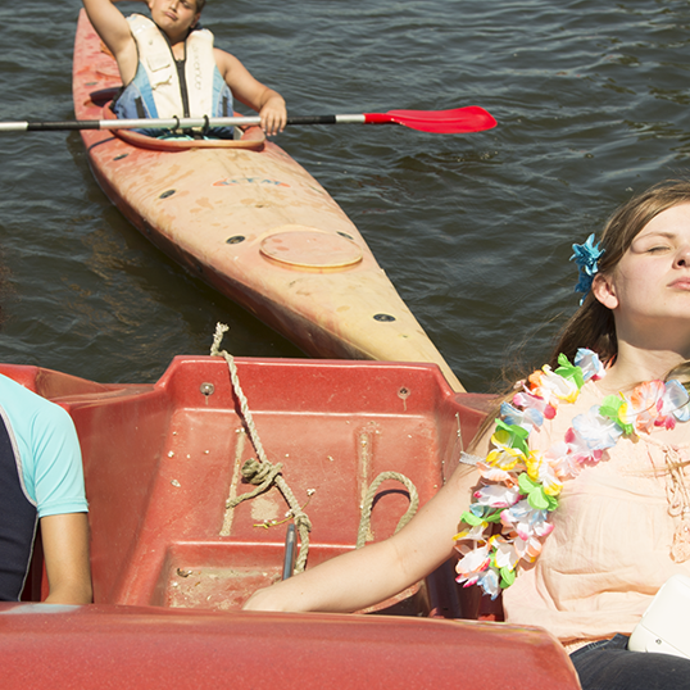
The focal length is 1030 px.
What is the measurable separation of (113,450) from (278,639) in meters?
1.60

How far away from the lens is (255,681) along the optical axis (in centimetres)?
107

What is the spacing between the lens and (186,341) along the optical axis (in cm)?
474

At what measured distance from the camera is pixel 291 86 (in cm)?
740

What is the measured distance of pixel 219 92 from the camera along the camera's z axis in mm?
5739

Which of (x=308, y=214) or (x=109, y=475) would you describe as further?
(x=308, y=214)

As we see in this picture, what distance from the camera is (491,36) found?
8410 mm

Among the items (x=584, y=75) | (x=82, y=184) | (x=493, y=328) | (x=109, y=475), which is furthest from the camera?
(x=584, y=75)

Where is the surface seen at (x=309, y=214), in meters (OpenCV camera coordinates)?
(-0.17, -0.61, 4.91)

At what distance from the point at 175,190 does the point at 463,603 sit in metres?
3.33

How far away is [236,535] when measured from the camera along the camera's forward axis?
9.04 ft

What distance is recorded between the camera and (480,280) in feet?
17.1

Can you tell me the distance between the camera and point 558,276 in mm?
5256

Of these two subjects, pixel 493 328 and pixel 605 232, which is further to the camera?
pixel 493 328

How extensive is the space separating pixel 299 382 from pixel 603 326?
110 cm

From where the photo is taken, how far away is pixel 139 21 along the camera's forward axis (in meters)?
5.57

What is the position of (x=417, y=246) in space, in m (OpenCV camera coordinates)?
(0.39, -0.52, 5.55)

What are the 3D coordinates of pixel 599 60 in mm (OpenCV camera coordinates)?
(1927, -2147, 7939)

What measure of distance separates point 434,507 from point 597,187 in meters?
4.58

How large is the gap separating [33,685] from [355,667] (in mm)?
338

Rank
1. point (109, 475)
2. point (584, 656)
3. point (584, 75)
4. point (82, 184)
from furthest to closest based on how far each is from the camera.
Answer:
point (584, 75) → point (82, 184) → point (109, 475) → point (584, 656)

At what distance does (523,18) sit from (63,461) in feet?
24.8

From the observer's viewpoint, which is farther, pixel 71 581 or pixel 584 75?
pixel 584 75
